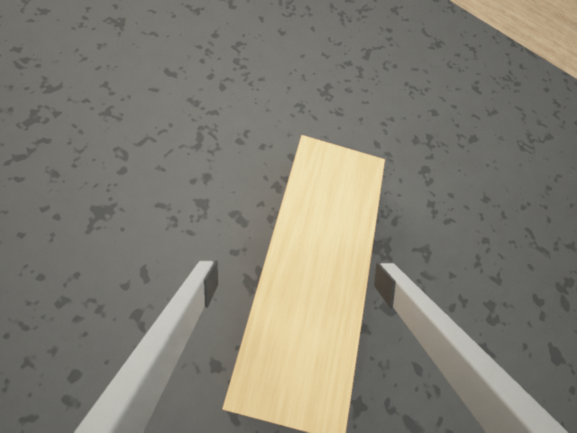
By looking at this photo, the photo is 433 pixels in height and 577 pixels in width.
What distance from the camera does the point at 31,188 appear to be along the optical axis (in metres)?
0.168

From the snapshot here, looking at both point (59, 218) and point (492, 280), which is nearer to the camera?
point (59, 218)

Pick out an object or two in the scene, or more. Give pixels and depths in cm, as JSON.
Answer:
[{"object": "block", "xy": [311, 294], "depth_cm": 13.7}]

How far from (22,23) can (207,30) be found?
133 millimetres

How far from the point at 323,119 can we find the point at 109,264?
0.557 feet

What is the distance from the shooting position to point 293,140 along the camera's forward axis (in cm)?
20.4

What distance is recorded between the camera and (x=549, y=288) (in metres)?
0.188

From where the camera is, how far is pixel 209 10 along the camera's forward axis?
24.0 cm

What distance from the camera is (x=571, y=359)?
173mm

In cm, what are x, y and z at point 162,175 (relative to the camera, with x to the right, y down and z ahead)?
(-8.0, -2.6, 18.2)

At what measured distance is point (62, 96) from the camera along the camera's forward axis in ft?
0.634

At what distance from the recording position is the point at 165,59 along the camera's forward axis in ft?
0.707

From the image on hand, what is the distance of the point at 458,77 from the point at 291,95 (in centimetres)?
15.3

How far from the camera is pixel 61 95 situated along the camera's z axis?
7.61 inches

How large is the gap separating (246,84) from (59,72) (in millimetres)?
129

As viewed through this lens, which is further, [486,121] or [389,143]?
[486,121]

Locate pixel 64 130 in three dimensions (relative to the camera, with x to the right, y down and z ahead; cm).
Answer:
(-14.5, -5.6, 18.4)
